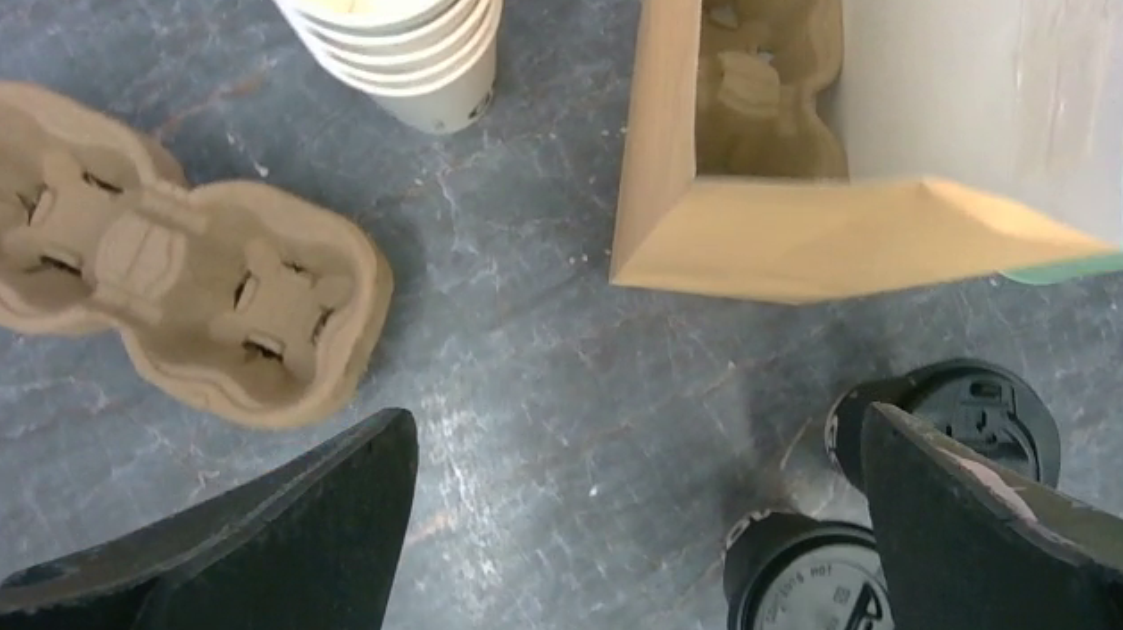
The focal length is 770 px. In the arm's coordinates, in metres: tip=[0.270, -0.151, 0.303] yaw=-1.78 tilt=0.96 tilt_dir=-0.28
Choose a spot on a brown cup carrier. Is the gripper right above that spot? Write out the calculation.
Brown cup carrier: at (52, 229)
Going straight down, the gripper lands at: (591, 401)
Offset right in the image ≈ -0.268 m
Offset up in the image ≈ 0.087 m
Image right, in the arm's axes = (cos(yaw), sin(yaw)) = (cos(-1.78), sin(-1.78)) = (-0.208, -0.978)
Image up, in the arm's axes = (-sin(yaw), cos(yaw)) = (0.978, -0.208)
Move = offset right × image right + offset up × image up = -0.268 × (-0.208, -0.978) + 0.087 × (0.978, -0.208) = (0.141, 0.244) m
Target = tip + move = (0.270, -0.151) + (0.141, 0.244) = (0.411, 0.093) m
Distance to move = √(0.141² + 0.244²) = 0.282 m
Lined up (within 0.02 m)? 0.282 ≥ 0.02, so no
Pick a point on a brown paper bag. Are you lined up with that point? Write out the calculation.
Brown paper bag: at (972, 107)
Going straight down, the gripper lands at: (591, 401)
Offset right in the image ≈ 0.128 m
Offset up in the image ≈ 0.105 m
Image right, in the arm's axes = (cos(yaw), sin(yaw)) = (cos(-1.78), sin(-1.78)) = (-0.208, -0.978)
Image up, in the arm's axes = (-sin(yaw), cos(yaw)) = (0.978, -0.208)
Move = offset right × image right + offset up × image up = 0.128 × (-0.208, -0.978) + 0.105 × (0.978, -0.208) = (0.076, -0.147) m
Target = tip + move = (0.270, -0.151) + (0.076, -0.147) = (0.346, -0.298) m
Distance to move = √(0.076² + (-0.147)²) = 0.165 m
Lined up (within 0.02 m)? 0.165 ≥ 0.02, so no
